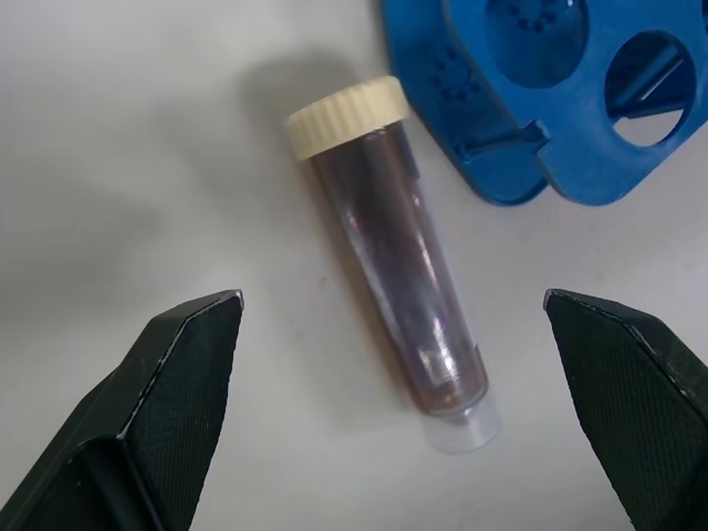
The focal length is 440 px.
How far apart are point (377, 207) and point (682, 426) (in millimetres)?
86

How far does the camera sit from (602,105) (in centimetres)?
10.9

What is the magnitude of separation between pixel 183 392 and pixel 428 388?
0.092 meters

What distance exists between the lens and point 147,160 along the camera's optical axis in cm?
13.1

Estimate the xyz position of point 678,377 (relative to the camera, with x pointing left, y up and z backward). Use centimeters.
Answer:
(-4.6, -1.6, -6.2)

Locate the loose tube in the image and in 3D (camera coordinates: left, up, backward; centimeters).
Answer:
(393, 253), at (-1.2, 0.3, -13.0)

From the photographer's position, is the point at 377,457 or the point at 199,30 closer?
the point at 199,30

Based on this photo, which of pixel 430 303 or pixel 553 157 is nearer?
pixel 553 157

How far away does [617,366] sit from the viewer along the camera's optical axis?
0.243ft

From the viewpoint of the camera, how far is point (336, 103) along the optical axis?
11.5 cm

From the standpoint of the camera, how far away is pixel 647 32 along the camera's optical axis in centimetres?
10.9

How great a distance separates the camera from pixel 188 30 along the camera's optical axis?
0.127m

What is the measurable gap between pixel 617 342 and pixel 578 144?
58 millimetres

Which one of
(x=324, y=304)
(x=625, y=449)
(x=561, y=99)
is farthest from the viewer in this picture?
(x=324, y=304)

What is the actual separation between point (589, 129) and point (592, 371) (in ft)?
0.205

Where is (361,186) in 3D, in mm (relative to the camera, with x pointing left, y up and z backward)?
(-2, 22, -124)

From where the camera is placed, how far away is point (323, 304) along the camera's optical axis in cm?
15.5

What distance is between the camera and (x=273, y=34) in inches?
5.21
